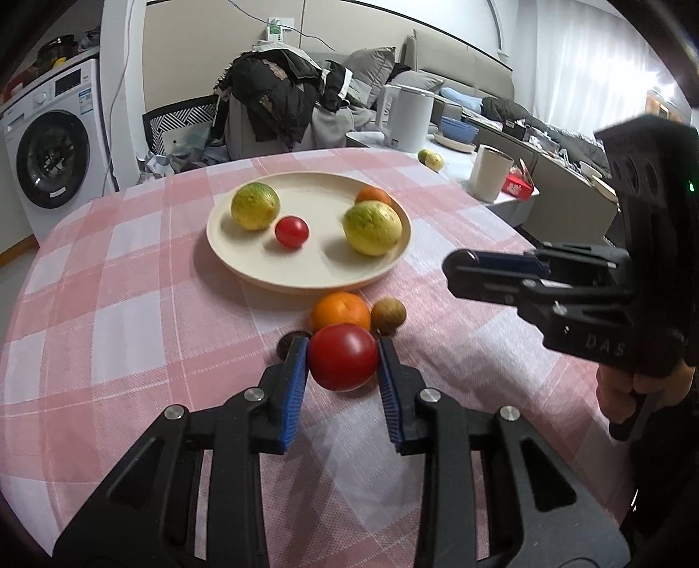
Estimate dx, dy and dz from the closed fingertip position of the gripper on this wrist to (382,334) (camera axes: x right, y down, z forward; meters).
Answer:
(0.031, 0.011, 0.068)

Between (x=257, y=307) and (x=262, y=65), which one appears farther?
(x=262, y=65)

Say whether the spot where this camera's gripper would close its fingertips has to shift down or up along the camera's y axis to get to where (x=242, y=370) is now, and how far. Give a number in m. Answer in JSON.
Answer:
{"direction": "down", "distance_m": 0.032}

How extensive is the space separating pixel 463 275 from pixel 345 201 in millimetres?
211

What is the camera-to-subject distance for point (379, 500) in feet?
0.38

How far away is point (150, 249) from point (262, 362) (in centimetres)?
19.6

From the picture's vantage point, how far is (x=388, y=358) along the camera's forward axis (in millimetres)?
108

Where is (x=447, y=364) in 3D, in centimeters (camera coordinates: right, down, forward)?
(7.9, 6.8, 18.4)

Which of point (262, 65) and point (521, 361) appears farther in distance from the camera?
point (262, 65)

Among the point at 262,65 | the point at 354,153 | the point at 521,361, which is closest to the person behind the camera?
the point at 521,361

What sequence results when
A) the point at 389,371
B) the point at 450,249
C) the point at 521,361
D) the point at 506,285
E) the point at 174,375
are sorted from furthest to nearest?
1. the point at 450,249
2. the point at 521,361
3. the point at 174,375
4. the point at 506,285
5. the point at 389,371

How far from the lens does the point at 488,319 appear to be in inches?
8.63

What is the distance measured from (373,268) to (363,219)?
46mm

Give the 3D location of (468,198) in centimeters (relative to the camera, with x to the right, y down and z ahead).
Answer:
(20.8, -12.6, 39.9)

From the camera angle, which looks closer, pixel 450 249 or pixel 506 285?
pixel 506 285

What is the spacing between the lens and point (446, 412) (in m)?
0.07

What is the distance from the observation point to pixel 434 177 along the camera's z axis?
444 mm

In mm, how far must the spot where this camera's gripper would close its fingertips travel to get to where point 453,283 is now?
79

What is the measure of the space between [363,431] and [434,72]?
2760 mm

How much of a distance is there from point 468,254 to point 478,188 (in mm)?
561

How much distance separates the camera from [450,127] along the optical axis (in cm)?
94.8

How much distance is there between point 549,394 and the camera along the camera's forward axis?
0.535ft

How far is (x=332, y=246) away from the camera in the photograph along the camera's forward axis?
26.3 cm

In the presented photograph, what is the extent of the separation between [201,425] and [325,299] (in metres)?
0.13

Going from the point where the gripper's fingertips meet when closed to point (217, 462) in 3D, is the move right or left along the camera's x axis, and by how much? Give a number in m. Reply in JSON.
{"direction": "left", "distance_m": 0.030}

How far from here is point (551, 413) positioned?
5.91 inches

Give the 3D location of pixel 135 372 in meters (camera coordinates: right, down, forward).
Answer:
(-0.156, 0.074, 0.148)
